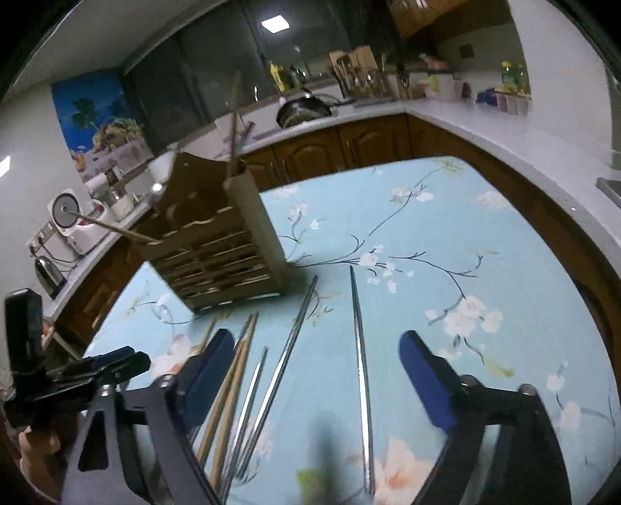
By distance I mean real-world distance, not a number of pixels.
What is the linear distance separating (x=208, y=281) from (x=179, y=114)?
2187 mm

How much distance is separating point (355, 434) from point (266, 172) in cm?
129.4

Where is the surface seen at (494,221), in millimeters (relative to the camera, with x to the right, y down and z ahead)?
(232, -58, 243)

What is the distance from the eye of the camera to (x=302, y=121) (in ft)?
3.628

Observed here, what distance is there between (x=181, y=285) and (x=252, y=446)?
0.201m

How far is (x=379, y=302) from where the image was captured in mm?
217

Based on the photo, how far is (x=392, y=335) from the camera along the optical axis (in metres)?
0.187

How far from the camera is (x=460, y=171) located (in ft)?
1.181

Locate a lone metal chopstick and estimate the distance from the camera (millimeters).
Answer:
(361, 369), 173 millimeters

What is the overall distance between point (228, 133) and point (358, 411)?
1924 mm

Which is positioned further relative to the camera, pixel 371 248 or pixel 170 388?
pixel 371 248

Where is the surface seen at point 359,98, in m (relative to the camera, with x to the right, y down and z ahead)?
(0.276, -1.032, 1.193)

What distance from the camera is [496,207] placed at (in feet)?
0.854

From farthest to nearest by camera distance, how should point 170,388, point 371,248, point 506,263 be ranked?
point 371,248 > point 506,263 > point 170,388

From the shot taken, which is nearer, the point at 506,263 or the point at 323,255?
the point at 506,263

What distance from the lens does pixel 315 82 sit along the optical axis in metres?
1.271

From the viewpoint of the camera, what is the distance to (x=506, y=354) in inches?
5.23

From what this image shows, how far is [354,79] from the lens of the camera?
1.106m
